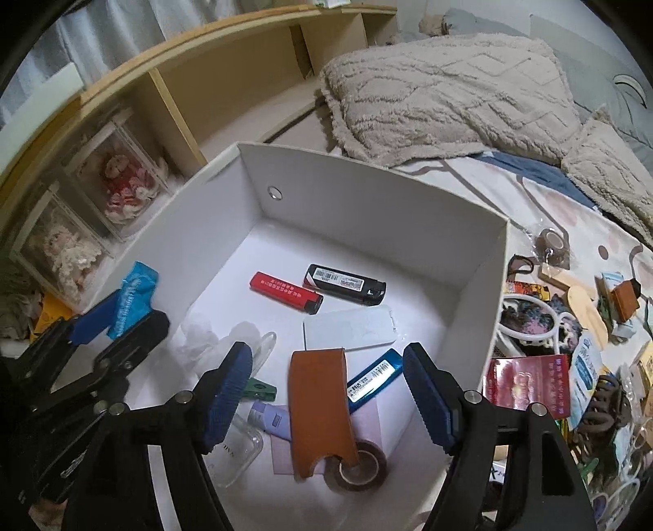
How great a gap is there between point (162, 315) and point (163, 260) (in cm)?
11.3

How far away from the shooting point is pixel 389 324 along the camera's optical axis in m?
0.226

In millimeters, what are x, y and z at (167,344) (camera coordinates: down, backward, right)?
(72, -240, -184)

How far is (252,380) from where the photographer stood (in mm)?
208

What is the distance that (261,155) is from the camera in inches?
8.75

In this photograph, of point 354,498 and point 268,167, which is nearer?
point 354,498

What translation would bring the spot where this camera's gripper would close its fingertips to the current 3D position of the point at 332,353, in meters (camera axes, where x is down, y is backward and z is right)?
(0.022, -0.072, 0.002)

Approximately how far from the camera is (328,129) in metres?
0.469

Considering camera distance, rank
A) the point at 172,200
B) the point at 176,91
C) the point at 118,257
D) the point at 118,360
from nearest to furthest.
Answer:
the point at 118,360, the point at 172,200, the point at 118,257, the point at 176,91

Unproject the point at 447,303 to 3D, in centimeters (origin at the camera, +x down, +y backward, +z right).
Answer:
(2.2, -23.4, 12.0)

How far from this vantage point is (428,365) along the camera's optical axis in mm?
93

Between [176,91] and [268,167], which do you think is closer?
[268,167]

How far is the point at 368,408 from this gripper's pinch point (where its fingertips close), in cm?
9.9

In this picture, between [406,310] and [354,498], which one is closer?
[354,498]

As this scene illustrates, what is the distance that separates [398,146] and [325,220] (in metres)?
0.198

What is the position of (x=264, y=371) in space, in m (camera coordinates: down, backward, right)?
(0.083, -0.220, -0.060)

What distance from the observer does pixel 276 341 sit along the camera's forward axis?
234 millimetres

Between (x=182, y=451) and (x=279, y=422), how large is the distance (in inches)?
5.83

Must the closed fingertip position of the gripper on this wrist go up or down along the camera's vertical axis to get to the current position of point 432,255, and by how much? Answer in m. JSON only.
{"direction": "up", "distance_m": 0.061}

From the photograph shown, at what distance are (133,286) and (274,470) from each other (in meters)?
0.182

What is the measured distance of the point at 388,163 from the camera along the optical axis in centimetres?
34.6

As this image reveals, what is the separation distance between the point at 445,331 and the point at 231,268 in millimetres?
244

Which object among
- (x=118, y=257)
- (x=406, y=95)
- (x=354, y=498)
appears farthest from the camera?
(x=118, y=257)

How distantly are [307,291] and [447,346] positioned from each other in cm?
14.0

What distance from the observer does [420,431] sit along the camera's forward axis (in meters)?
0.141

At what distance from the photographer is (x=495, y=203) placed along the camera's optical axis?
11.57 inches

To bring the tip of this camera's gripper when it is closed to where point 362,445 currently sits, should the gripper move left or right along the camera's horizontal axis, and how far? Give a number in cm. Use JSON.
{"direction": "right", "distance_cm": 2.3}
